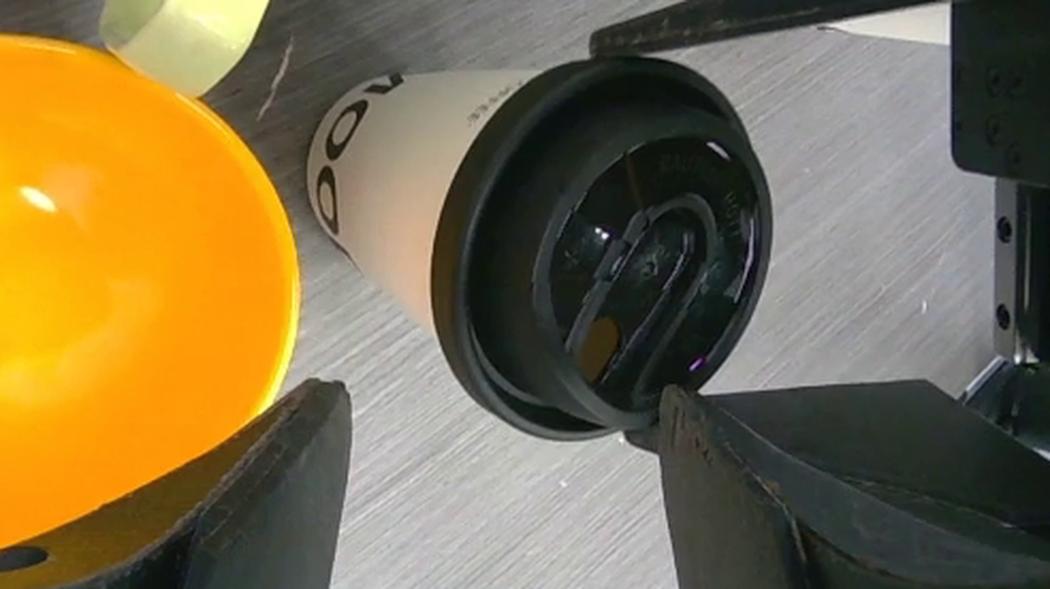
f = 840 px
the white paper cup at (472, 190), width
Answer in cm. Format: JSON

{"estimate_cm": 10.5}

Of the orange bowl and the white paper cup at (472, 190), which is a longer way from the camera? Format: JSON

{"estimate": "orange bowl"}

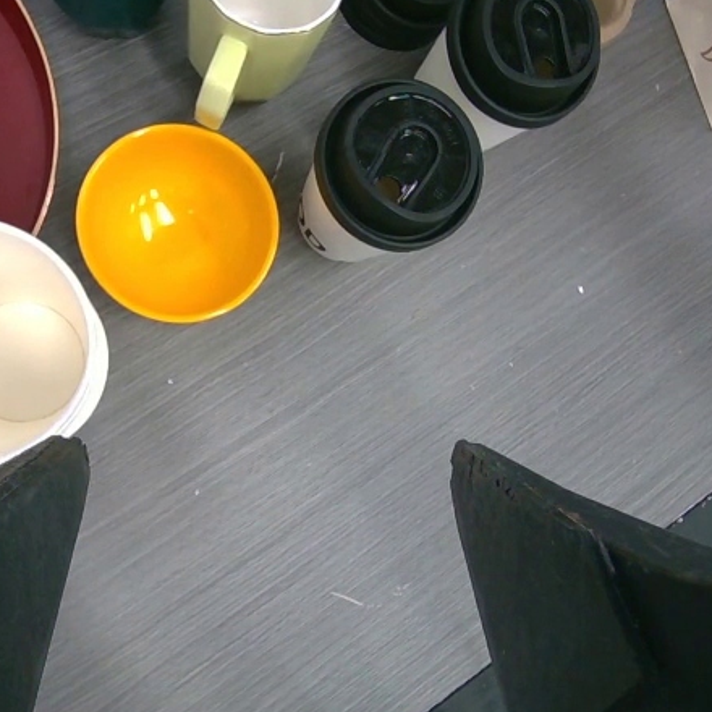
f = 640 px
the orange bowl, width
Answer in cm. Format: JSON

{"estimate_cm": 11.1}

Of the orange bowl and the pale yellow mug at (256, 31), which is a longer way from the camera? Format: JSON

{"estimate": "orange bowl"}

